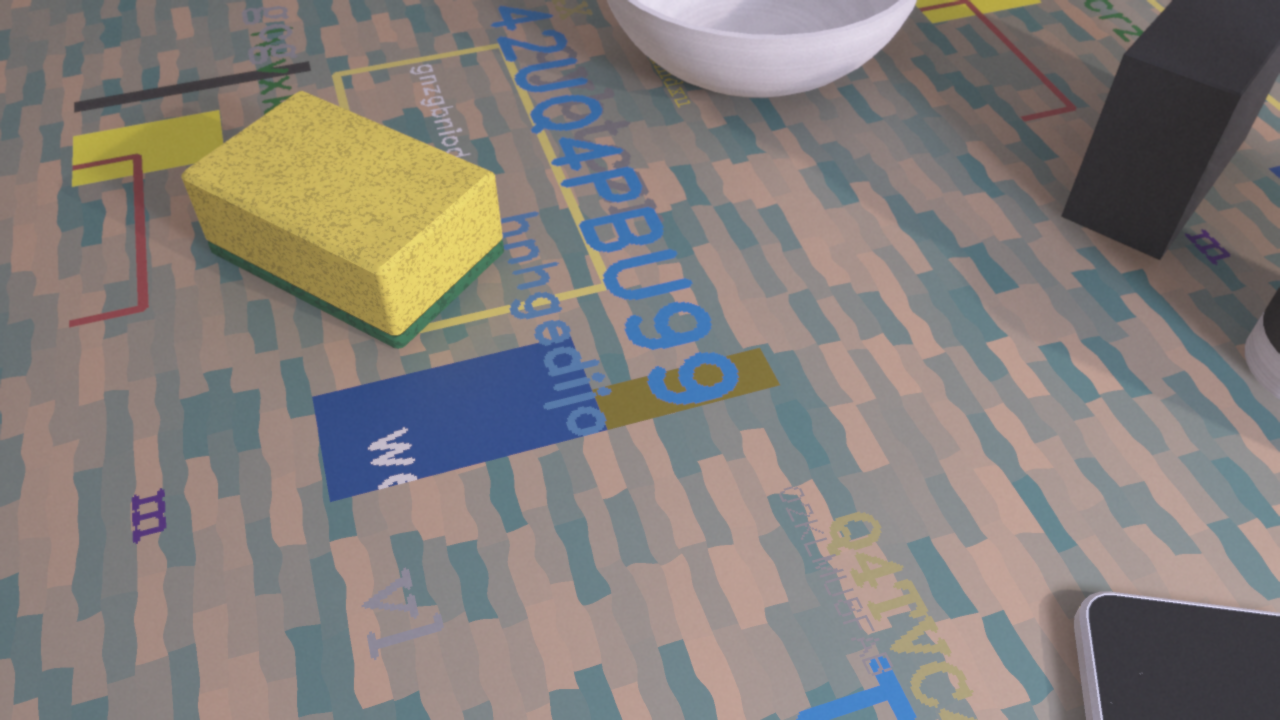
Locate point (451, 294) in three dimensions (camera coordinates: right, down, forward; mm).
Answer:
(-68, -24, 392)

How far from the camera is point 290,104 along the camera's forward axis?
411mm

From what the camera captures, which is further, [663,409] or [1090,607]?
[663,409]

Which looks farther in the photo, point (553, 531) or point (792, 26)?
point (792, 26)

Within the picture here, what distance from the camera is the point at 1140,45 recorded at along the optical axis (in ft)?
1.23

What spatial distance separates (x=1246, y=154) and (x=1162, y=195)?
0.302ft

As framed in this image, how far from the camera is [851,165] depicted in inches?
17.67

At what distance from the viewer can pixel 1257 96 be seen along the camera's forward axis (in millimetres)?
405

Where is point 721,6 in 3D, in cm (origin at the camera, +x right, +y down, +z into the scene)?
(3.9, -17.0, 52.1)

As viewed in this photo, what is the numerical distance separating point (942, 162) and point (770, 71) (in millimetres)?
83

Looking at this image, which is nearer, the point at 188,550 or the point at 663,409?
the point at 188,550

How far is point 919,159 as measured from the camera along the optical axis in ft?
1.48

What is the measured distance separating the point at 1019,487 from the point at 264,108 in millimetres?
347

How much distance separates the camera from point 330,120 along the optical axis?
0.40m

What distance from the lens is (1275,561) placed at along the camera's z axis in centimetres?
32.5

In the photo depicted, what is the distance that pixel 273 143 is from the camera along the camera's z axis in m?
0.40

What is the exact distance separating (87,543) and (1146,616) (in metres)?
0.31
